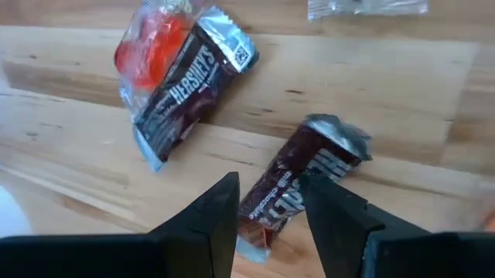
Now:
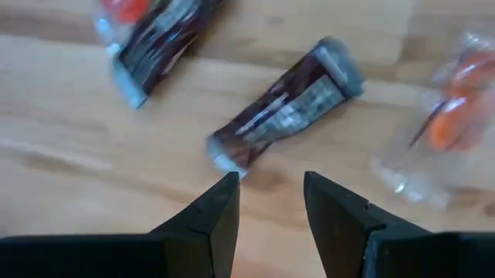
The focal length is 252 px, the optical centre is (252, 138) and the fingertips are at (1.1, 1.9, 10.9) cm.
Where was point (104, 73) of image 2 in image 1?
[128, 134]
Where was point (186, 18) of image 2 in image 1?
[198, 92]
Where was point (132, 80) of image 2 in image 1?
[149, 146]
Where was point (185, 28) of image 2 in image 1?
[197, 102]
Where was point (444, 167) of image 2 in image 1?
out of view
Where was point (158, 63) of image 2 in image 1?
[173, 132]
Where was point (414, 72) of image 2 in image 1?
[468, 154]
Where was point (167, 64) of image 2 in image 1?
[182, 132]
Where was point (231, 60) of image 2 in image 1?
[247, 130]
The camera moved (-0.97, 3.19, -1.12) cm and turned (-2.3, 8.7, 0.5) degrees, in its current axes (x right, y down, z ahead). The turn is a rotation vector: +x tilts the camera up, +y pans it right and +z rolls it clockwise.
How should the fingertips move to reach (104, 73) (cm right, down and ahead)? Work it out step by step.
Same point in image 1: (128, 134)
Lens distortion: small
With the camera's turn undone = (128, 134) rotated by (2.3, -8.7, -0.5) degrees = (76, 124)
Disparity in y = 124 − 73 = 51 px
Pixels from centre = 124 − 138 = -14 px
Depth = (focal length × move down − pixels from centre × move ahead) / disparity = (252 × 3.19 − (-14) × (-1.12)) / 51 = (803.88 − 15.68) / 51 = 788.2 / 51 = 15.5 cm
Right of the camera = (x − centre x) × depth / focal length = (104 − 252) × 15.5 / 252 = -9.1 cm
Down from the camera = (y − centre y) × depth / focal length = (73 − 138) × 15.5 / 252 = -4.0 cm
Offset = (right, down, depth) − fingertips = (-9.1, -4.0, 15.5) − (1.1, 1.9, 10.9) = (-10.2, -5.9, 4.6) cm
Between the fingers? no
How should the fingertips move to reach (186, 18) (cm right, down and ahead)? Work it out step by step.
Same point in image 1: (198, 92)
Lens distortion: small
With the camera's turn undone = (198, 92) rotated by (2.3, -8.7, -0.5) degrees = (155, 80)
Disparity in y = 80 − 18 = 62 px
Pixels from centre = 80 − 138 = -58 px
Depth = (focal length × move down − pixels from centre × move ahead) / disparity = (252 × 3.19 − (-58) × (-1.12)) / 62 = (803.88 − 64.96) / 62 = 738.92 / 62 = 11.9 cm
Right of the camera = (x − centre x) × depth / focal length = (186 − 252) × 11.9 / 252 = -3.1 cm
Down from the camera = (y − centre y) × depth / focal length = (18 − 138) × 11.9 / 252 = -5.7 cm
Offset = (right, down, depth) − fingertips = (-3.1, -5.7, 11.9) − (1.1, 1.9, 10.9) = (-4.2, -7.6, 1.0) cm
Between the fingers? no
